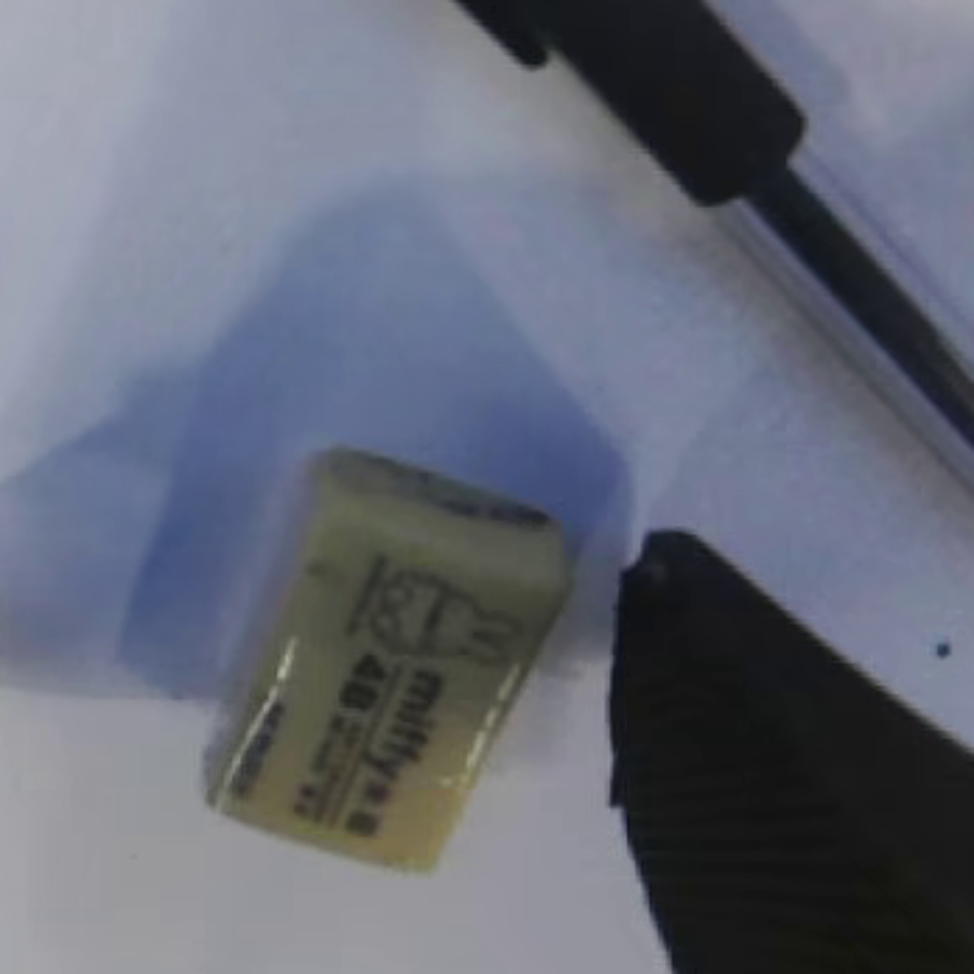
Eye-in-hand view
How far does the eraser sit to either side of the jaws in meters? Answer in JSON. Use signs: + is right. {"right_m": 0.008}
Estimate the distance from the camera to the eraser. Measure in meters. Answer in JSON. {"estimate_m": 0.114}
